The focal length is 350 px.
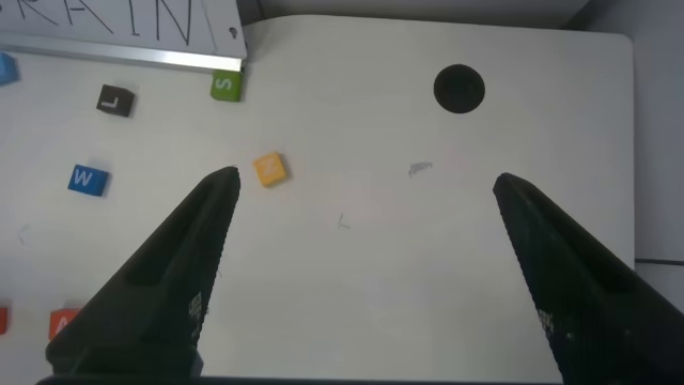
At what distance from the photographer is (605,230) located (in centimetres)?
38.3

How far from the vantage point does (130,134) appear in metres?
0.401

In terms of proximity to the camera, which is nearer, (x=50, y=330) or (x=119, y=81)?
(x=50, y=330)

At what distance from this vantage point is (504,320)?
374 mm

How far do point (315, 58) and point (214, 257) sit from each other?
355 millimetres

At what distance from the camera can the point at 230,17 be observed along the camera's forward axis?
0.355 metres

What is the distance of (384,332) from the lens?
1.227 ft

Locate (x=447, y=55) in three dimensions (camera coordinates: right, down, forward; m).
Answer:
(0.126, -0.166, 0.405)

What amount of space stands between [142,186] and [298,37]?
0.820ft

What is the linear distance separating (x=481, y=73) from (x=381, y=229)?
0.711 ft

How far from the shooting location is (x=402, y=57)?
405 millimetres

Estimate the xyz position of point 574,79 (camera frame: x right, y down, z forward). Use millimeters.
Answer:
(274, -136, 400)

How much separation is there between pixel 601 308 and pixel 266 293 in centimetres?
34.5

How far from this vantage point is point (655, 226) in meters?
0.377

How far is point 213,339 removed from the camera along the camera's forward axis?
0.375m

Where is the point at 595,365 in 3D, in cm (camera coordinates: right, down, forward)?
(5.7, 3.7, 7.6)

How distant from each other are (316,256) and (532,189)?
296 millimetres

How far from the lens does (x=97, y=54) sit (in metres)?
0.397

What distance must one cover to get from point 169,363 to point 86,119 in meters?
0.446

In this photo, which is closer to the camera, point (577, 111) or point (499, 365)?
point (499, 365)
